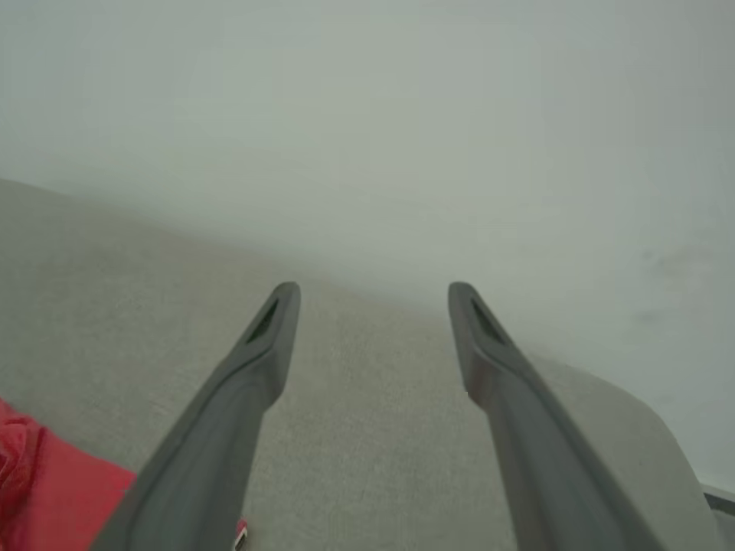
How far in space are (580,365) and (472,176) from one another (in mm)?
381

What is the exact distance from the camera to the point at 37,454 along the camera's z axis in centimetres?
24.6

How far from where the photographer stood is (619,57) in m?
0.421

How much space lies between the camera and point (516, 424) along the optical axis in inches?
2.62

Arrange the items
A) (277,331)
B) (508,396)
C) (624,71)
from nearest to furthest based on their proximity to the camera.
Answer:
(508,396) < (277,331) < (624,71)

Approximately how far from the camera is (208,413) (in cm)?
6.9

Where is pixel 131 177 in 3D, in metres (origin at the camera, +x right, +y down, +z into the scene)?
(-0.466, -0.195, 0.728)

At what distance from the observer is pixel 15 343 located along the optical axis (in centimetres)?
32.2

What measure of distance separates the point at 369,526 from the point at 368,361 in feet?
0.506

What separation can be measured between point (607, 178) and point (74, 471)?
0.626 m

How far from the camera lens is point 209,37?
54.8cm

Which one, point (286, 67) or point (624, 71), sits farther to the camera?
point (286, 67)

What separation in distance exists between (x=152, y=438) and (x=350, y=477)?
0.499 ft

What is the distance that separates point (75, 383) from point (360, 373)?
0.245 m

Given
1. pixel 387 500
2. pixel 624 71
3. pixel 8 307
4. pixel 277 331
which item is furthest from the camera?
pixel 624 71

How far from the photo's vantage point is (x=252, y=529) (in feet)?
0.806

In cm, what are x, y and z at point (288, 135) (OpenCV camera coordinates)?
(-12.5, -22.3, 58.7)

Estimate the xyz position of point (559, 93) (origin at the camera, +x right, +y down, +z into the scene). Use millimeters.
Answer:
(239, -227, 457)

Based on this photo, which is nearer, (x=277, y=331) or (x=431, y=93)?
(x=277, y=331)

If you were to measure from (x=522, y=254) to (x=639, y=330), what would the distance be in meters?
0.223

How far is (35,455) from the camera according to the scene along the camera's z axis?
0.244 meters

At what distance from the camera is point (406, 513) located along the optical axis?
10.80 inches

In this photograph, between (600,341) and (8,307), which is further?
(600,341)
